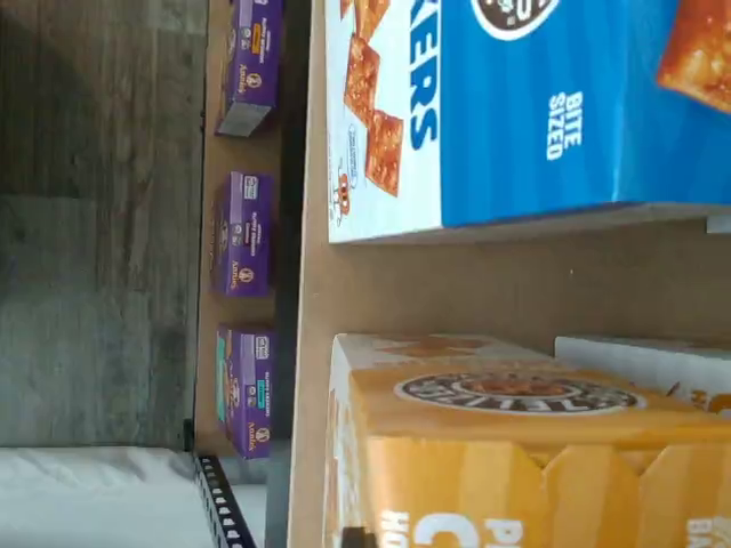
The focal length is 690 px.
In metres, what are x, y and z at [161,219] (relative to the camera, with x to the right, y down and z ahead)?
(-0.308, -0.096, 0.996)

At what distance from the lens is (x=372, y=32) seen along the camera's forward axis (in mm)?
256

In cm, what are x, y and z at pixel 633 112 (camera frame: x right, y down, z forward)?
(4.7, -3.2, 12.7)

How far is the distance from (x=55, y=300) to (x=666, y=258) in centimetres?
82.5

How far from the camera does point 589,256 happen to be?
37.2cm

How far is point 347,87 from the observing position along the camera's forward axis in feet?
0.94

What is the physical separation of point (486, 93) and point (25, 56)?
94.9cm

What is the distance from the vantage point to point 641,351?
0.982ft

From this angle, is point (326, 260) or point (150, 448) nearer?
point (326, 260)

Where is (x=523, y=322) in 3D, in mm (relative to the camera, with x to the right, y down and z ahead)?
(78, 19, 361)

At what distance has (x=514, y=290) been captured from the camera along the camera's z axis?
359 millimetres

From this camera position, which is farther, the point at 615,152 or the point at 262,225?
the point at 262,225

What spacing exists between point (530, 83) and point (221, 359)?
2.621 ft

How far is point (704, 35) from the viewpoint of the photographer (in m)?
0.13

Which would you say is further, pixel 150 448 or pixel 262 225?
pixel 150 448

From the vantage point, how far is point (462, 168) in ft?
0.62

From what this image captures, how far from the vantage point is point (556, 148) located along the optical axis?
5.77 inches

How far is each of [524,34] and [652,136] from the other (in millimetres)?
48

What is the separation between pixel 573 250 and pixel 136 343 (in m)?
0.77

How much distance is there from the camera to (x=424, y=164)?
0.21 m

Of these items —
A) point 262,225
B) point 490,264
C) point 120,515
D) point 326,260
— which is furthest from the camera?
point 120,515

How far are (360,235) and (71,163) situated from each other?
806mm

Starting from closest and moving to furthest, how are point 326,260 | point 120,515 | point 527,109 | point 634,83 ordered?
point 634,83, point 527,109, point 326,260, point 120,515
